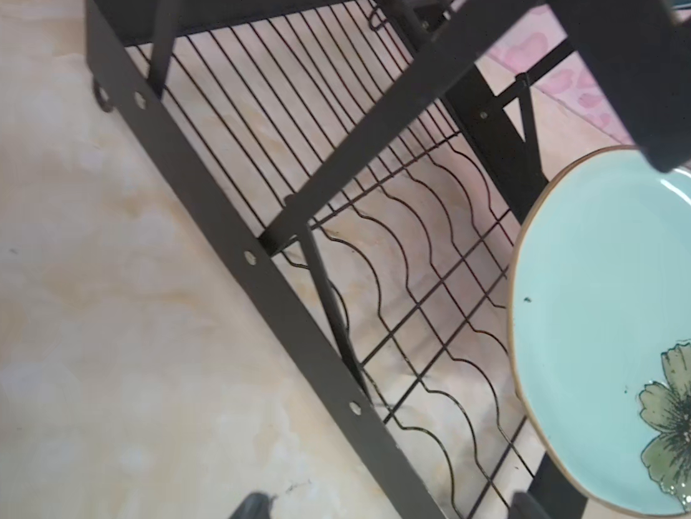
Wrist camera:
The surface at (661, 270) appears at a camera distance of 24.6 centimetres.
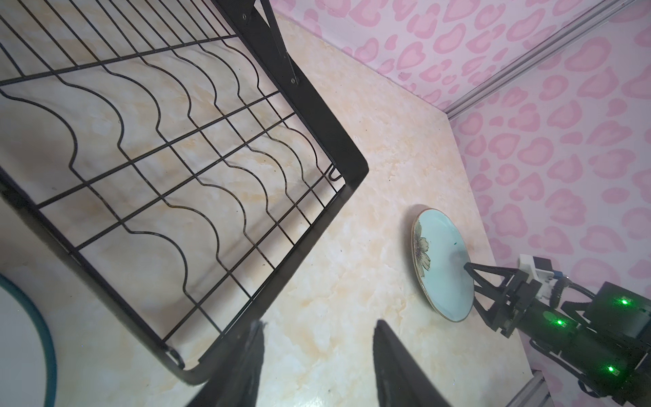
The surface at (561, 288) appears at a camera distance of 37.1 centimetres.
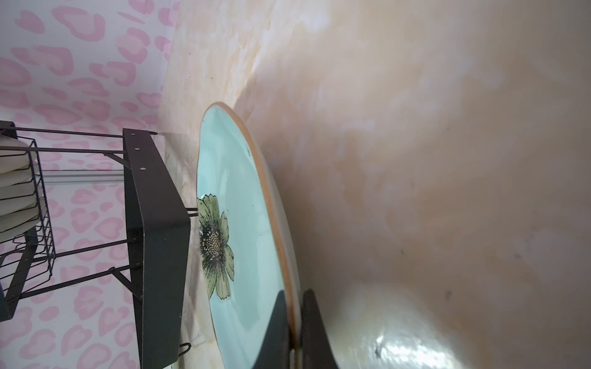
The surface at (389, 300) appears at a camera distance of 9.7 centimetres.
